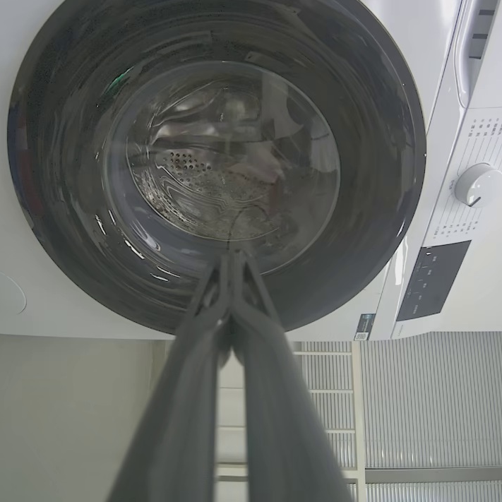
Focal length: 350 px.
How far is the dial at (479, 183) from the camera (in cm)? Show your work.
Actual span ≈ 5.6 cm
Edge pixels: (466, 204), (491, 166)
Span in the image = √((491 - 466)² + (204 - 166)²) = 45 px
Distance = focal length × actual span / span in the image = 350 × 5.6 / 45 = 43.6 cm
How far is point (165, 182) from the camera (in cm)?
50.5
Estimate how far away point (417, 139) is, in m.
0.382
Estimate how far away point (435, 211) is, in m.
0.474
